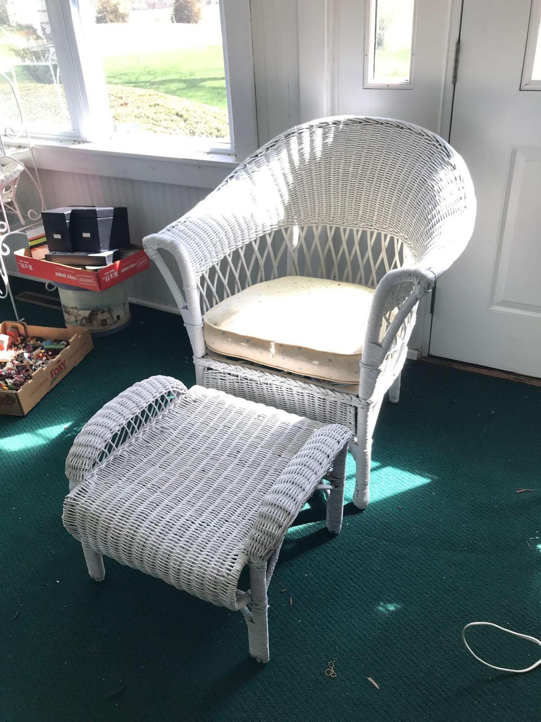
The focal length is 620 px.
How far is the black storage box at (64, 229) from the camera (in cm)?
243.0
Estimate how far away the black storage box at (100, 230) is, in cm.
244.5
